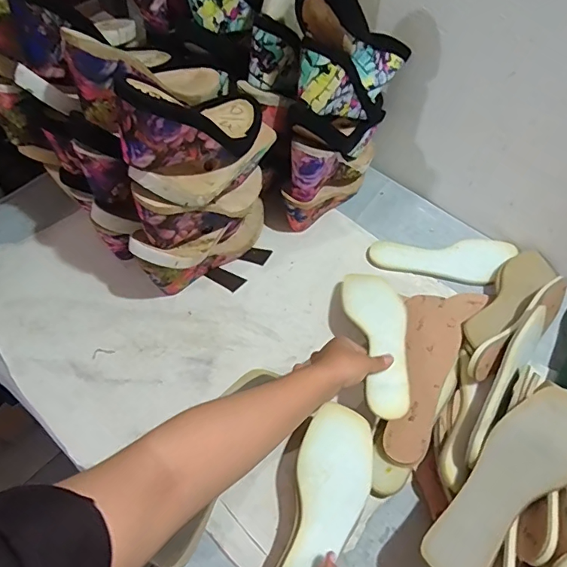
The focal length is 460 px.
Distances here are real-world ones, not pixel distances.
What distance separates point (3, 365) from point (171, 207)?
0.34 meters

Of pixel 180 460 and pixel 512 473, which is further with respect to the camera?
pixel 512 473

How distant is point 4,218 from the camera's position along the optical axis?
740 mm

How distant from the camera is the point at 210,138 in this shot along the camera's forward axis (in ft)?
1.67

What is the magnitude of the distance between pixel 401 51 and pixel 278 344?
0.45 m

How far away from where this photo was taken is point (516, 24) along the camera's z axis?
56.7 cm

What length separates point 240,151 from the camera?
580mm

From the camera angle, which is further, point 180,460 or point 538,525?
point 538,525

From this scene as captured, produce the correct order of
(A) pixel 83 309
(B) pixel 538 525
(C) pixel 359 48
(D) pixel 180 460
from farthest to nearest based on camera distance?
1. (A) pixel 83 309
2. (C) pixel 359 48
3. (B) pixel 538 525
4. (D) pixel 180 460

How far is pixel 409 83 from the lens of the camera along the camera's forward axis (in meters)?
0.71

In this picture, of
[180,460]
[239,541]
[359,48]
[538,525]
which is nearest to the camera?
[180,460]

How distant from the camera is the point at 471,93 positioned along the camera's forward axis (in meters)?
0.66

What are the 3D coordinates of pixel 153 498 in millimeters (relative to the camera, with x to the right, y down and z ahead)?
(-91, 150, 316)

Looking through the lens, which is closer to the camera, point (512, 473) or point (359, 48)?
point (512, 473)

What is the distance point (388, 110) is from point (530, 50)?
0.23 metres

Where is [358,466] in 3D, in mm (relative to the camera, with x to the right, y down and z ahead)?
(83, 205, 513)

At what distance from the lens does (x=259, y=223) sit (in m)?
0.74

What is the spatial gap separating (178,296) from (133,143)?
297 millimetres

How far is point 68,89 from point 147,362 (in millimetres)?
363

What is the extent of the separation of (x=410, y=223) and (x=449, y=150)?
5.18 inches

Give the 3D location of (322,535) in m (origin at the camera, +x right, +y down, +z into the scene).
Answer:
(0.040, 0.261, 0.472)

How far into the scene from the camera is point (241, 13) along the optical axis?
0.66 metres

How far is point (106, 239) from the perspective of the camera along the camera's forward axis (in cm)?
65.6
